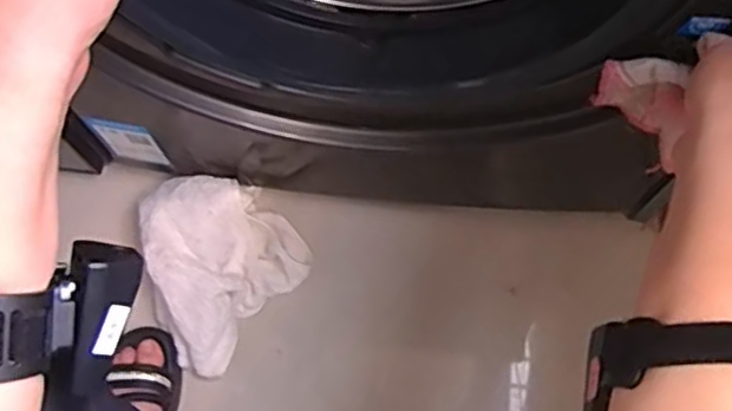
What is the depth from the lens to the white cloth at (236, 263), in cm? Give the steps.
Edges: (214, 177), (214, 377)
True size across the line of sight ≈ 22.0 cm
Apparent size = 377 − 177 = 200 px
Focal length ≈ 760 px
Depth = focal length × true size ÷ apparent size = 760 × 22.0 ÷ 200 = 83.6 cm
